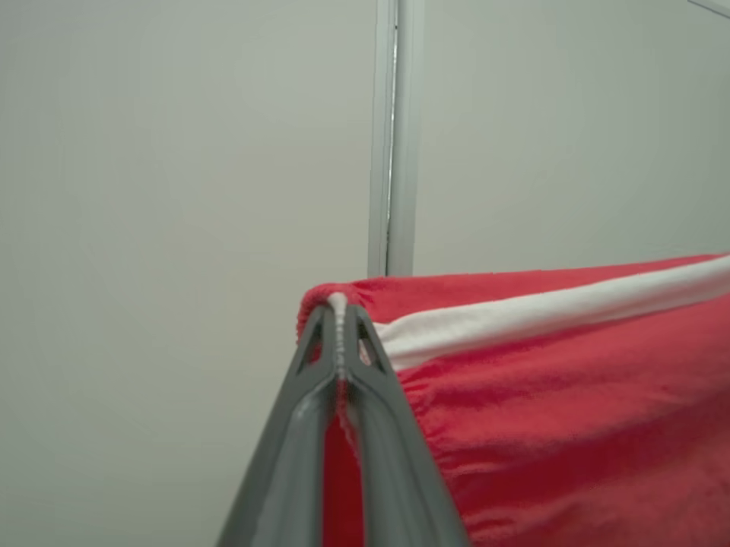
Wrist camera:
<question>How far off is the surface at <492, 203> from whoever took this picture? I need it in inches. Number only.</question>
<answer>25.0</answer>
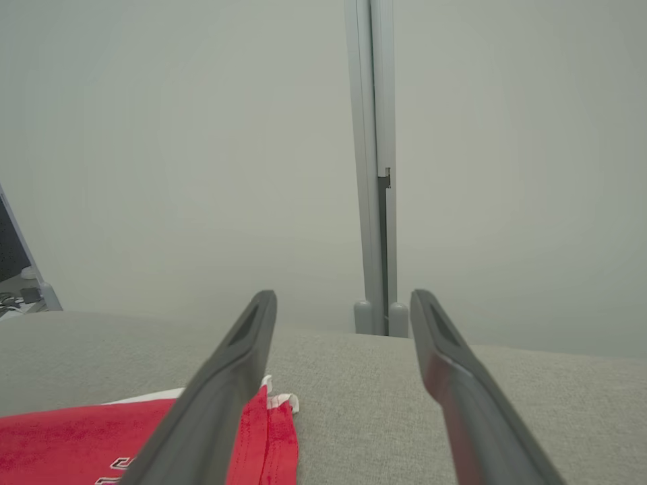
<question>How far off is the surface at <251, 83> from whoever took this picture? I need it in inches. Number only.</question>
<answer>24.3</answer>
